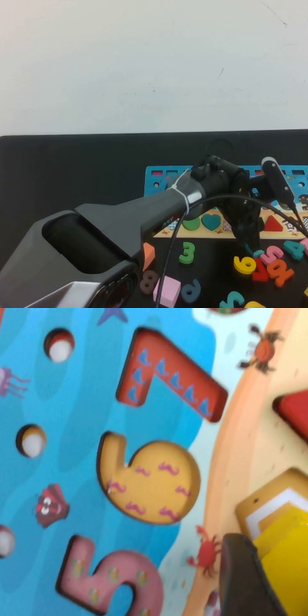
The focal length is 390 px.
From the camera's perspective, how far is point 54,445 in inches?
5.76

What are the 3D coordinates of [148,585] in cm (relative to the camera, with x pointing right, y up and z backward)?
(-0.2, -4.3, -13.6)

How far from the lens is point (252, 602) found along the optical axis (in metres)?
0.076

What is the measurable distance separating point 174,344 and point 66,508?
0.071 m

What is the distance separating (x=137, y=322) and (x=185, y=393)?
32mm

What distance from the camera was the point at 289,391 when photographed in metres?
0.129

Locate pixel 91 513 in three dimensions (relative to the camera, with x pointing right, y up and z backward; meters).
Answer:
(-0.022, -0.018, -0.141)

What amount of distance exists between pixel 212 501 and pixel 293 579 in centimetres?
3.6

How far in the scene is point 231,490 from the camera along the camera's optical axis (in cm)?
13.1

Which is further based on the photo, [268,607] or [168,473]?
[168,473]

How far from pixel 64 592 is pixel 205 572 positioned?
2.06 inches

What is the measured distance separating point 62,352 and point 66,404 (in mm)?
21

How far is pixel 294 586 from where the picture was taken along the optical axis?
0.353ft

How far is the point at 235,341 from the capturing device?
0.135m

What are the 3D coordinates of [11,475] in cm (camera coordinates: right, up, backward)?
(-5.4, -0.5, -14.9)

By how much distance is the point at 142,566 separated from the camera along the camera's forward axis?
0.449 feet

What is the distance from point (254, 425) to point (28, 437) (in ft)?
0.278

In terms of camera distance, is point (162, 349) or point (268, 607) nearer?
point (268, 607)

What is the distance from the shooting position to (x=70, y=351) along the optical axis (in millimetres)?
150

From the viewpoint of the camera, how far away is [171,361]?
0.462ft
